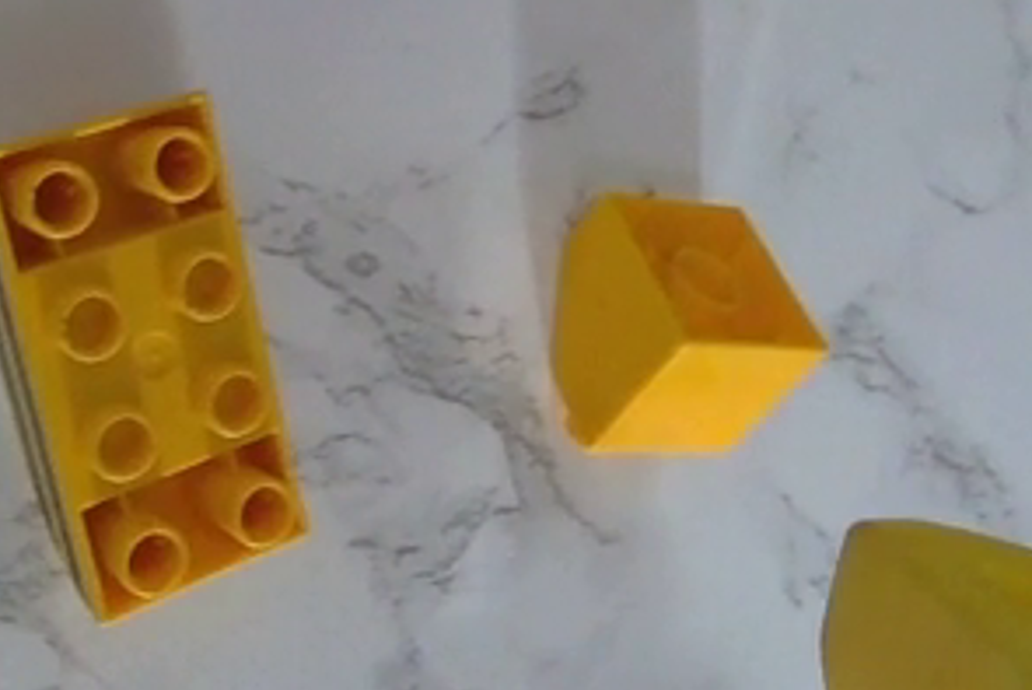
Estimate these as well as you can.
If the gripper drifted off the small yellow lego located at (x=683, y=320) and ended up over the long yellow lego located at (x=134, y=359), which way did it drift, left or right?
left
If someone at the camera is told to take the leftmost of the two, which do they pick, the long yellow lego located at (x=134, y=359) or the small yellow lego located at (x=683, y=320)?
the long yellow lego
